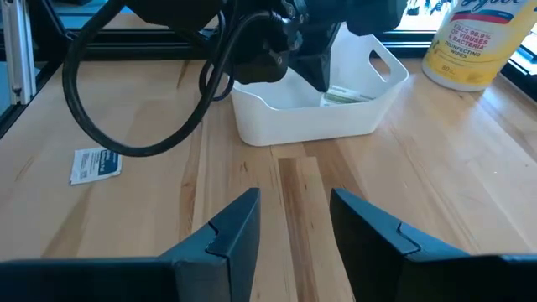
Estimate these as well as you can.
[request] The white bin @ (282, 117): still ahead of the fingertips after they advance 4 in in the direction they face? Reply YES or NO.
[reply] YES
